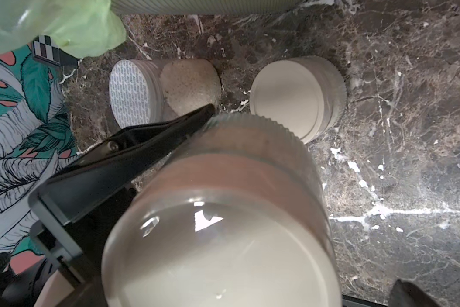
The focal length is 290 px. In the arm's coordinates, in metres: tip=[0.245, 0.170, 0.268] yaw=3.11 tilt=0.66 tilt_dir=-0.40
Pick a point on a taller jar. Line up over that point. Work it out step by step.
Taller jar: at (190, 85)
Going straight down, the gripper lands at: (245, 296)
Offset right in the picture ≈ -0.226 m
Offset up in the picture ≈ 0.033 m
Picture right, in the arm's axes = (cos(yaw), sin(yaw)) = (cos(3.11), sin(3.11)) = (-1.000, 0.032)
Picture up, in the arm's axes = (-sin(yaw), cos(yaw)) = (-0.032, -1.000)
Move = offset right × picture right + offset up × picture up = -0.226 × (-1.000, 0.032) + 0.033 × (-0.032, -1.000) = (0.225, -0.040) m
Goal = tip + move = (0.245, 0.170) + (0.225, -0.040) = (0.470, 0.130) m
Distance to move = √(0.225² + (-0.040)²) = 0.229 m
Lined up to begin with (within 0.02 m)? 0.229 ≥ 0.02, so no
